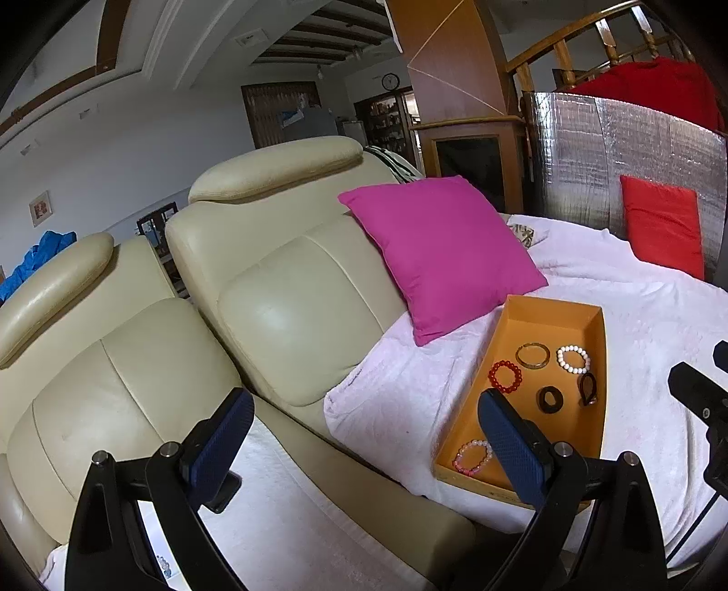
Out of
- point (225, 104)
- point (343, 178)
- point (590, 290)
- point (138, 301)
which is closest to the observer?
point (138, 301)

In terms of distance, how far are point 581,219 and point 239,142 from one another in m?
4.31

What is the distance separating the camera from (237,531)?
259mm

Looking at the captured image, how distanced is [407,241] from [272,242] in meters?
0.29

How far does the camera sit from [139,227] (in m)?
1.55

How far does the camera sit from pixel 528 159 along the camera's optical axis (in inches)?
35.95

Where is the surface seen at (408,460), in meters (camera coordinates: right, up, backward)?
(0.066, -0.218, -0.366)

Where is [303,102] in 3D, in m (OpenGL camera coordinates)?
(-0.954, 3.354, -3.455)

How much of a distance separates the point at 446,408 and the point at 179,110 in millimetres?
4536

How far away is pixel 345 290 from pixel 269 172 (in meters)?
0.34

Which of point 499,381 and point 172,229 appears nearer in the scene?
point 499,381

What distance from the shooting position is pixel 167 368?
1.469ft

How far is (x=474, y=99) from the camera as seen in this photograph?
763 millimetres

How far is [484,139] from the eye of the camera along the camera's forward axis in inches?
33.13

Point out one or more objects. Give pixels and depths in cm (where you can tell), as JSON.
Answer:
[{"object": "orange tray", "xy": [592, 318], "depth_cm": 39.6}, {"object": "gold bangle", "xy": [533, 355]}]

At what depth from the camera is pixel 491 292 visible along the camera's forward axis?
1.763 ft

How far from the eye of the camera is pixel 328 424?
0.47 m

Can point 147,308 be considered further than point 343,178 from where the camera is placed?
No
